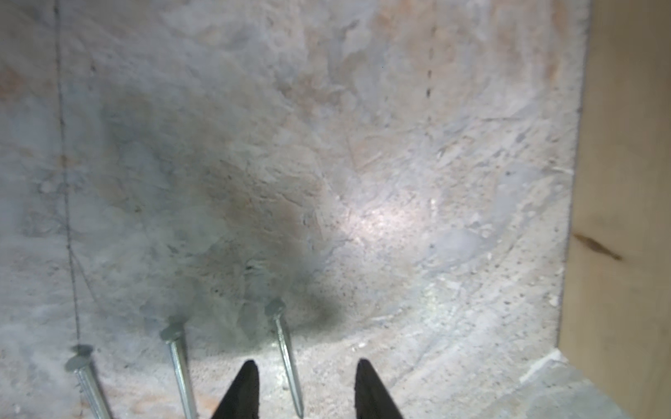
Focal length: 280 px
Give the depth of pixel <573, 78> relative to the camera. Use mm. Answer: 90 millimeters
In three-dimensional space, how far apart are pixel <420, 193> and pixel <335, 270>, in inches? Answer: 1.4 inches
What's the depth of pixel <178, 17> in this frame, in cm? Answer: 6.2 centimeters
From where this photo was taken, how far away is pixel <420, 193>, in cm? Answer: 9.3 centimeters
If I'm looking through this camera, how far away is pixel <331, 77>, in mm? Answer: 74 millimeters
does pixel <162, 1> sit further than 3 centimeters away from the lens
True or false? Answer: true
